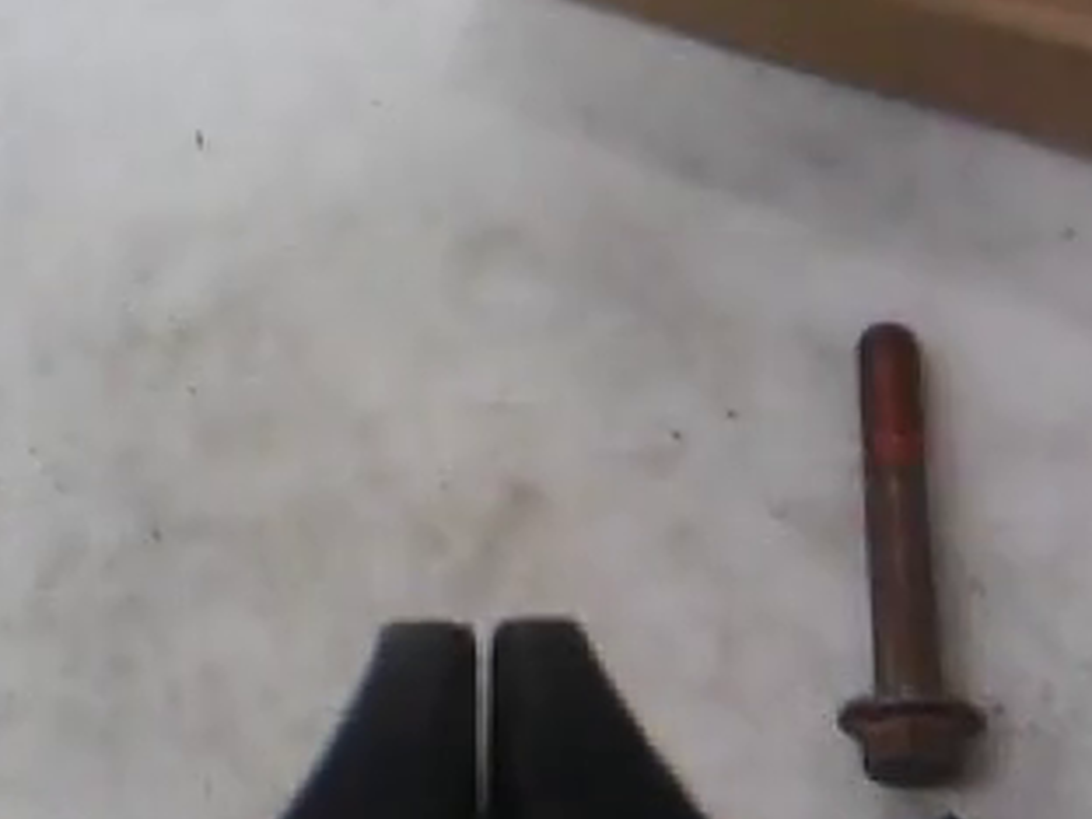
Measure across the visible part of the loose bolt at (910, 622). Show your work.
Physical size: about 7.2 cm
Edges: (910, 334), (910, 785)
Apparent size = 785 - 334 = 451 px
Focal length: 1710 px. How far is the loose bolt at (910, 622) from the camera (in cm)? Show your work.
Depth = focal length * physical size / apparent size = 1710 * 7.2 / 451 = 27.3 cm
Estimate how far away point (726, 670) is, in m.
0.271
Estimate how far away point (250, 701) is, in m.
0.301
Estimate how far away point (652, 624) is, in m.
0.279
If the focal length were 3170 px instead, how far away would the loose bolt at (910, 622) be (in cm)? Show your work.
Depth = focal length * physical size / apparent size = 3170 * 7.2 / 451 = 50.6 cm
